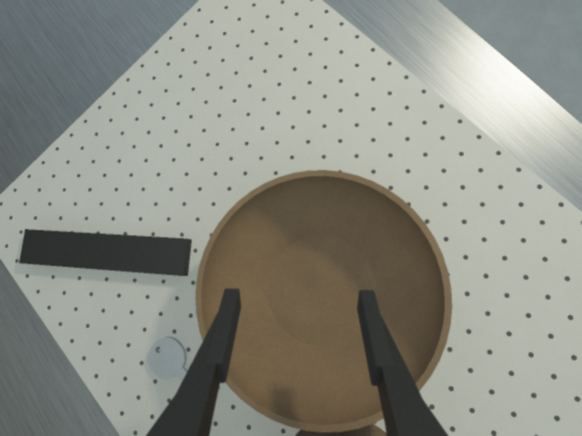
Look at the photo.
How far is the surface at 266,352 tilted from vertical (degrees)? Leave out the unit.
53
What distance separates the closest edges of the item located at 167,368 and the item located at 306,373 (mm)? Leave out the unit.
40
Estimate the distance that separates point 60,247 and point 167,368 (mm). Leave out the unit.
112
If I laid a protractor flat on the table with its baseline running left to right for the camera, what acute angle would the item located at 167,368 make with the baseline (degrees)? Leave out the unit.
33
